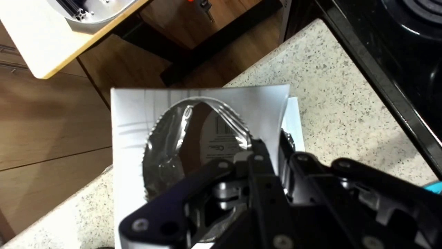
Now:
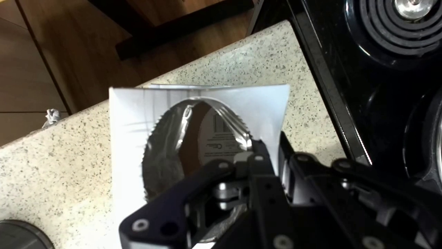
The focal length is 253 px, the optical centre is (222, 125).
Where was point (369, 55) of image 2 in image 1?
[419, 34]
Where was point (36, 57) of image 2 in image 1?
[98, 100]
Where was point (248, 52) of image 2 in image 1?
[285, 59]
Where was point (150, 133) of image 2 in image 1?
moved
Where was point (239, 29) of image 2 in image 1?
[272, 31]
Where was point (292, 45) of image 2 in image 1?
[330, 42]
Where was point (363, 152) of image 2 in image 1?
[434, 139]
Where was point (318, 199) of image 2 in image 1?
on the gripper
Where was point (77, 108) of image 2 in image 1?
hidden
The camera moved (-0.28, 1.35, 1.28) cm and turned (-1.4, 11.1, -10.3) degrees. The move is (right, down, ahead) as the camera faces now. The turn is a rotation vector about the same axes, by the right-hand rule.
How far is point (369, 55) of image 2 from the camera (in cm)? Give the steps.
Match in image 1: (419, 34)
Lens distortion: small
Without the rotation = (419, 34) rotated by (1.4, -11.1, 10.3) degrees = (362, 67)
Shift in y = 67 - 55 = 12 px
Pixels from centre = 67 - 125 = -58 px
Depth = (focal length · move down - pixels from centre · move ahead) / shift = (253 · 1.35 - (-58) · 1.28) / 12 = (341.55 - (-74.24)) / 12 = 415.79 / 12 = 34.6 cm
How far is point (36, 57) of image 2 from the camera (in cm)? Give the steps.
Match in image 1: (98, 100)
Lens distortion: small
Without the rotation = (98, 100) rotated by (1.4, -11.1, 10.3) degrees = (38, 61)
Shift in y = 61 - 57 = 4 px, too small to triangulate
Depth by eye ≈ 114.2 cm
